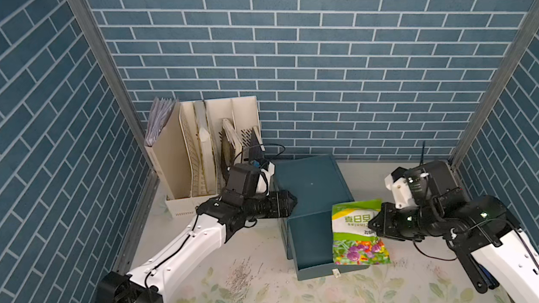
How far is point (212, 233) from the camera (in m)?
0.56
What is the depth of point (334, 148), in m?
1.24
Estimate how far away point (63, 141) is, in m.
0.78
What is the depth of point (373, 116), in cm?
112.0
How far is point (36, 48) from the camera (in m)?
0.70
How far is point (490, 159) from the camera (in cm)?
107.0
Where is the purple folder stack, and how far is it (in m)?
(161, 111), 0.951 m
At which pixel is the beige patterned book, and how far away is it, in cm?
(231, 143), 98.6 cm
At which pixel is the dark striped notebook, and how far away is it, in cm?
(248, 136), 117.5 cm
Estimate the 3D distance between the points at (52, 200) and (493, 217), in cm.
90.1
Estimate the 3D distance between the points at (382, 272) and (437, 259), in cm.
40.3
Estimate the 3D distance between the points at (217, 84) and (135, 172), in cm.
44.9
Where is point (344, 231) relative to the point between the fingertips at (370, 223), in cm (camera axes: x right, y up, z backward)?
-5.9, -2.0, -0.3
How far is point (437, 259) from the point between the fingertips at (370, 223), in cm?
17.4
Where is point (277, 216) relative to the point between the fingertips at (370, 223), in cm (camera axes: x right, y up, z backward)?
-21.3, 1.3, -3.3
